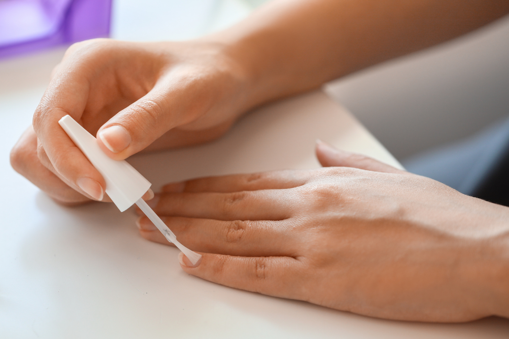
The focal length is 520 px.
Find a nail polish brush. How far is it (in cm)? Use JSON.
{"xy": [119, 180], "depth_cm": 20.5}
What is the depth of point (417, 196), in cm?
22.8
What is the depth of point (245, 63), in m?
0.29
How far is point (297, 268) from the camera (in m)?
0.22
